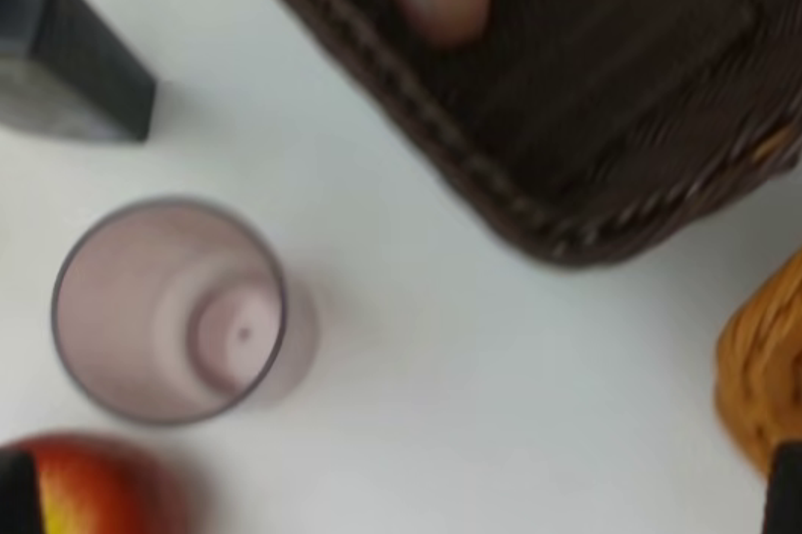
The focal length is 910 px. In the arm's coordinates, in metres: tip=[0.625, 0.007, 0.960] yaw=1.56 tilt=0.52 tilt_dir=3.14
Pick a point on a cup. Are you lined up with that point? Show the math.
Cup: pixel (169, 313)
Where the gripper would land: (391, 416)
Offset right in the image: about -0.083 m
Offset up in the image: about 0.039 m
Image right, in the arm's axes = (cos(yaw), sin(yaw)) = (cos(1.56), sin(1.56)) = (0.011, 1.000)
Image up, in the arm's axes = (-sin(yaw), cos(yaw)) = (-1.000, 0.011)
Move = offset right * image right + offset up * image up = -0.083 * (0.011, 1.000) + 0.039 * (-1.000, 0.011) = (-0.040, -0.083) m
New position = tip + move = (0.625, 0.007) + (-0.040, -0.083) = (0.585, -0.076) m
Length of the move = sqrt((-0.040)^2 + (-0.083)^2) = 0.092 m
Lined up (within 0.02 m)? 0.092 >= 0.02, so no
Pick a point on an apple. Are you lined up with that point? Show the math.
Apple: pixel (99, 528)
Where the gripper would land: (391, 416)
Offset right in the image: about -0.093 m
Offset up in the image: about -0.032 m
Image right, in the arm's axes = (cos(yaw), sin(yaw)) = (cos(1.56), sin(1.56)) = (0.011, 1.000)
Image up, in the arm's axes = (-sin(yaw), cos(yaw)) = (-1.000, 0.011)
Move = offset right * image right + offset up * image up = -0.093 * (0.011, 1.000) + (-0.032) * (-1.000, 0.011) = (0.031, -0.093) m
New position = tip + move = (0.625, 0.007) + (0.031, -0.093) = (0.656, -0.086) m
Length of the move = sqrt(0.031^2 + (-0.093)^2) = 0.098 m
Lined up (within 0.02 m)? 0.098 >= 0.02, so no
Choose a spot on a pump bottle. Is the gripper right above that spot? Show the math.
Pump bottle: pixel (23, 49)
Where the gripper would land: (391, 416)
Offset right in the image: about -0.109 m
Offset up in the image: about 0.112 m
Image right, in the arm's axes = (cos(yaw), sin(yaw)) = (cos(1.56), sin(1.56)) = (0.011, 1.000)
Image up, in the arm's axes = (-sin(yaw), cos(yaw)) = (-1.000, 0.011)
Move = offset right * image right + offset up * image up = -0.109 * (0.011, 1.000) + 0.112 * (-1.000, 0.011) = (-0.113, -0.108) m
New position = tip + move = (0.625, 0.007) + (-0.113, -0.108) = (0.512, -0.101) m
Length of the move = sqrt((-0.113)^2 + (-0.108)^2) = 0.156 m
Lined up (within 0.02 m)? 0.156 >= 0.02, so no
